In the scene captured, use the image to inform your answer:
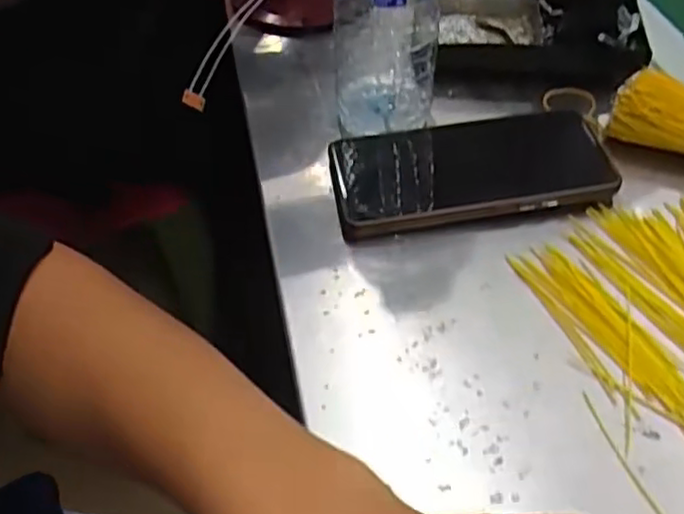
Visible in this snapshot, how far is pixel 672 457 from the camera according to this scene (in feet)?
1.007

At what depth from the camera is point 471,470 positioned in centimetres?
30.8

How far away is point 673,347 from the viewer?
1.118 ft

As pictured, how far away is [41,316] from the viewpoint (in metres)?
0.302

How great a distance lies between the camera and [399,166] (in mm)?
474

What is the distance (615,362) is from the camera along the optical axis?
335 mm

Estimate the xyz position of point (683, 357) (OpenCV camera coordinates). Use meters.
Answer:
(0.165, 0.048, 0.337)

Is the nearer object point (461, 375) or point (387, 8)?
point (461, 375)

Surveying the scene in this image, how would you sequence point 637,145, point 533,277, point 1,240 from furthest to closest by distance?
point 637,145 > point 533,277 > point 1,240

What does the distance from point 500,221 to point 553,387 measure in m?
0.106

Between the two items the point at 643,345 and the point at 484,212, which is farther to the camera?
the point at 484,212

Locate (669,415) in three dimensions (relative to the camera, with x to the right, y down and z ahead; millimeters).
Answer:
(148, 72, 318)

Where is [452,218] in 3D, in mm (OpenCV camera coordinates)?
(63, -22, 397)

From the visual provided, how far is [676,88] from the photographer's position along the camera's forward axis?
0.416 metres

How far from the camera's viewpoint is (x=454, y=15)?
0.522 metres

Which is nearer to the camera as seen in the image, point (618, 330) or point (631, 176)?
point (618, 330)

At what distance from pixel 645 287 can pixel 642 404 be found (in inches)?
2.72

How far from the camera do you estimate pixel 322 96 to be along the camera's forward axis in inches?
20.26

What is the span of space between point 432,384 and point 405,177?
0.200 m

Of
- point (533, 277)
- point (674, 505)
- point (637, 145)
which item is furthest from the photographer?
point (637, 145)

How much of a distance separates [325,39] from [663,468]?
392 mm

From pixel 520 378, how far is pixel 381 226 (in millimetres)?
115

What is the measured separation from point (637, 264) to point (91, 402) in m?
0.279
